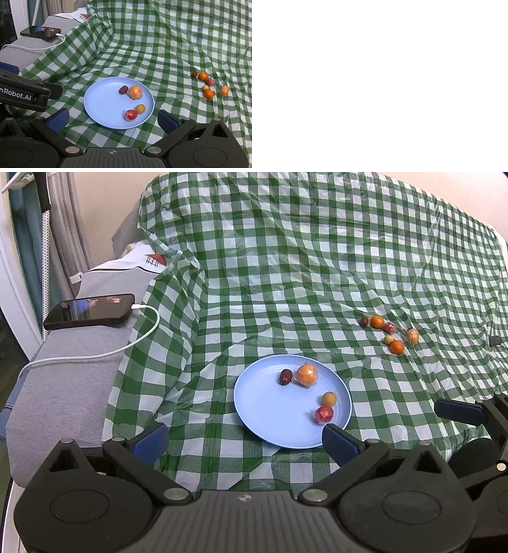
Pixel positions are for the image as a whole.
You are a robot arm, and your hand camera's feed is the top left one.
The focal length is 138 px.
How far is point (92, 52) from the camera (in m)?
0.579
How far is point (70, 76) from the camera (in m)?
0.466
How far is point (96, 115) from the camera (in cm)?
35.9
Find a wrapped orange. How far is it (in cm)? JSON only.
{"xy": [224, 90], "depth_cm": 39.6}
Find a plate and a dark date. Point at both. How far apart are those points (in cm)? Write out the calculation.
Plate: at (103, 101), depth ≈ 40.1 cm
Dark date: at (194, 74), depth ≈ 48.8 cm
Gap in the image plane ≈ 36.2 cm
Depth gap = 48.8 - 40.1 = 8.7 cm
Straight-line distance = sqrt(gap in the image plane^2 + depth gap^2) = sqrt(36.2^2 + 8.7^2) = 37.2 cm
